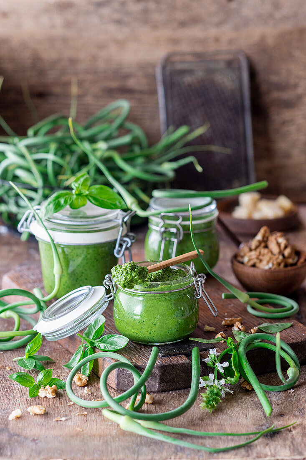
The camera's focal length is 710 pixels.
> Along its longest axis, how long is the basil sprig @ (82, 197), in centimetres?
It's 8.1 cm long.
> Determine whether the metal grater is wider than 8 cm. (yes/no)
Yes
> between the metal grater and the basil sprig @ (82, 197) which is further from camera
The more distant is the metal grater.
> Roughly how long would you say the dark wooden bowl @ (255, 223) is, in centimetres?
Roughly 11.6 cm.
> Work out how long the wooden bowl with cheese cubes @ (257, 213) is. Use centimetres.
11.8 cm.
